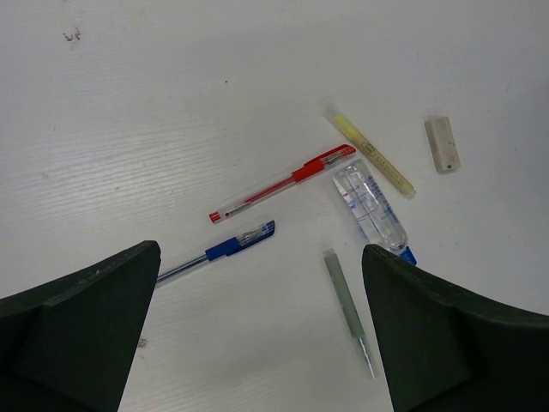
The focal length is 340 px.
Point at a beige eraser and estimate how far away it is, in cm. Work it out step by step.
Location: (442, 143)
Endpoints: (435, 116), (449, 172)
Size in pixels = sqrt((449 - 435)^2 + (172 - 116)^2) = 58 px
Actual size ≈ 5.8 cm
Distance = focal length * actual size / size in pixels = 340 * 5.8 / 58 = 34.0 cm
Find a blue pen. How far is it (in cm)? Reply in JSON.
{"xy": [227, 249], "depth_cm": 28.8}
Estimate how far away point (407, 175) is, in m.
0.329
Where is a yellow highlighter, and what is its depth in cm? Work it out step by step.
Location: (371, 154)
Endpoints: (326, 107), (414, 196)
Size in pixels = sqrt((414 - 326)^2 + (196 - 107)^2) = 125 px
Actual size ≈ 12.1 cm
Distance = focal length * actual size / size in pixels = 340 * 12.1 / 125 = 32.9 cm
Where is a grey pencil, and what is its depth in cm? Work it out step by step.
Location: (347, 305)
Endpoints: (327, 251), (373, 377)
Size in pixels = sqrt((373 - 327)^2 + (377 - 251)^2) = 134 px
Actual size ≈ 12.0 cm
Distance = focal length * actual size / size in pixels = 340 * 12.0 / 134 = 30.4 cm
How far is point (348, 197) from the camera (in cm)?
30.4
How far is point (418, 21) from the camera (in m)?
0.355
